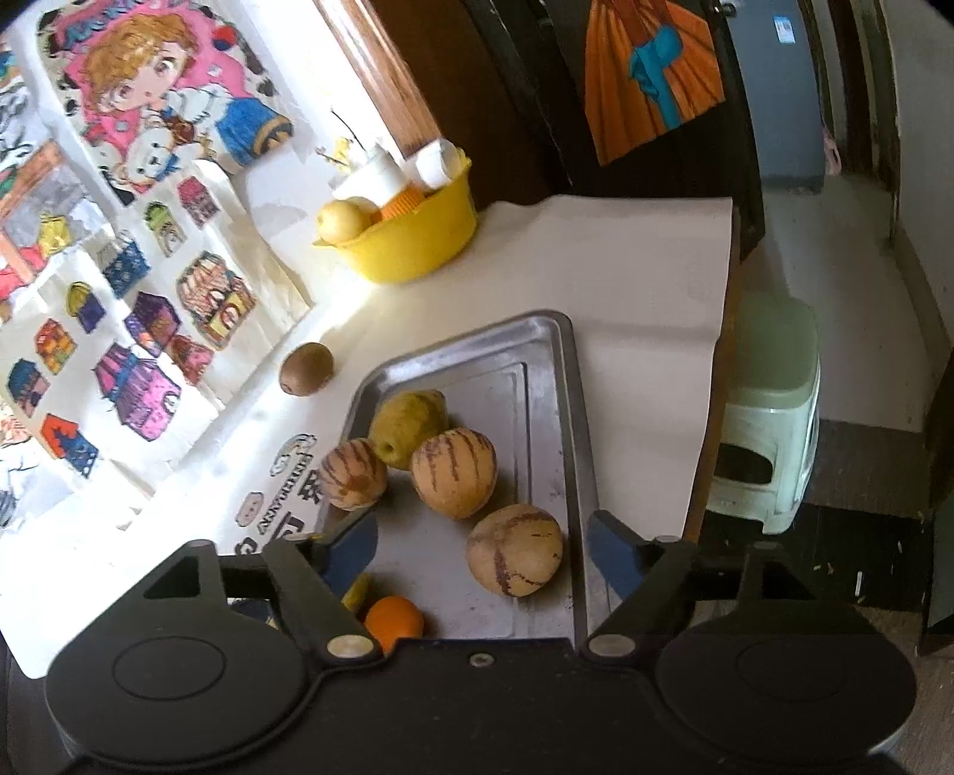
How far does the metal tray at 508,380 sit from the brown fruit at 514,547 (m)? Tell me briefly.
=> distance from the brown fruit at 514,547 to the metal tray at 508,380 is roughly 0.164 m
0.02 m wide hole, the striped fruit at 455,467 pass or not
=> no
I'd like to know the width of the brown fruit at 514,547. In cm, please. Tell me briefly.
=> Measured across, the brown fruit at 514,547 comes to 5.0 cm.
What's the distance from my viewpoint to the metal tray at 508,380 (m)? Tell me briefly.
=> The metal tray at 508,380 sits 0.348 m from the camera.
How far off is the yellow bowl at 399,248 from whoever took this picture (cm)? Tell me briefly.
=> From the viewpoint of this photo, the yellow bowl at 399,248 is 46.9 cm away.
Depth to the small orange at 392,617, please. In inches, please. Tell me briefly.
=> Along the camera's viewing axis, the small orange at 392,617 is 9.0 in out.
